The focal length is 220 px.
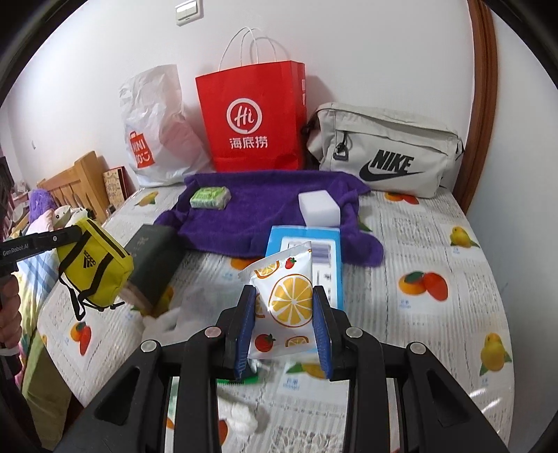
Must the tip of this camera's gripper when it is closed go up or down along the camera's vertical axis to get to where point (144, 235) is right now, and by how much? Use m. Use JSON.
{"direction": "up", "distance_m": 0.040}

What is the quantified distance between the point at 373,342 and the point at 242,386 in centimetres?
18.0

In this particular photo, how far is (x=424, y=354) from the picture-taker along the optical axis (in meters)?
0.059

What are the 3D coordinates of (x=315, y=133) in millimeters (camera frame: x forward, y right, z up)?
(455, 74, 239)

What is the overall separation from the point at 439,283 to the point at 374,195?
0.798ft

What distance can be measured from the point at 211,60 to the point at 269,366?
68.9cm

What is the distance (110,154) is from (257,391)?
1.061m

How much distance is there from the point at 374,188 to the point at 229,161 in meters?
0.351

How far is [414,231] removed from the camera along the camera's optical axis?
0.341 meters

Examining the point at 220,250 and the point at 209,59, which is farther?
the point at 209,59

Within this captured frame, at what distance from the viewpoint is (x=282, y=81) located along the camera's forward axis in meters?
0.346

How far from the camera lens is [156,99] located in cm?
35.4

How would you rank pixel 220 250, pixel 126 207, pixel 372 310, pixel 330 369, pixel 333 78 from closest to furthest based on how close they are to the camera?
pixel 330 369, pixel 372 310, pixel 220 250, pixel 333 78, pixel 126 207

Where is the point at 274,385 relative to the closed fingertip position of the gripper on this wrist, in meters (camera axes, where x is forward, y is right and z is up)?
(0.054, -0.010, -0.117)

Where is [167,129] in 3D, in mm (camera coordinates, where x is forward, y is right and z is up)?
(408, -273, 253)

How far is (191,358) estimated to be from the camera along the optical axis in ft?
0.199

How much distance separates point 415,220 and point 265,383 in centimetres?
37.8

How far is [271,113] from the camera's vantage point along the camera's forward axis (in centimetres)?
39.8

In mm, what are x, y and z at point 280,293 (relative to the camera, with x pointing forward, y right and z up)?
(113, -2, -30)

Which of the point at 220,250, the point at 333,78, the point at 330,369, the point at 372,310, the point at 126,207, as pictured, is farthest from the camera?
the point at 126,207

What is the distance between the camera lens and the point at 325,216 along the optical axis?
30.4 centimetres

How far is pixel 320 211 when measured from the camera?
1.017 ft

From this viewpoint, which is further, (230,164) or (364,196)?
(230,164)

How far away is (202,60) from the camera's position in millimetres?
419

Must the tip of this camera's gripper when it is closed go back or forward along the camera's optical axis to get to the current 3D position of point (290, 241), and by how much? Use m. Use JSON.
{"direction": "forward", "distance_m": 0.125}

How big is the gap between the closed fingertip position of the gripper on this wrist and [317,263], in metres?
0.106

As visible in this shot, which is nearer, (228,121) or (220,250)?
(220,250)
